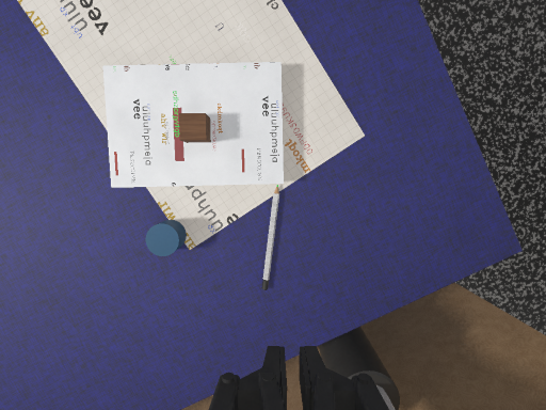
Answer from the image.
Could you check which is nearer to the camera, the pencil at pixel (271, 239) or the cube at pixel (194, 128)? cube
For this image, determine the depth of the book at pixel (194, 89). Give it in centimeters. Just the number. 40.5
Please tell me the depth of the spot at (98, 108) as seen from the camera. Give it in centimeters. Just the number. 43.0
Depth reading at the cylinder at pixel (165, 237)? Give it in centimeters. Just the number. 40.9
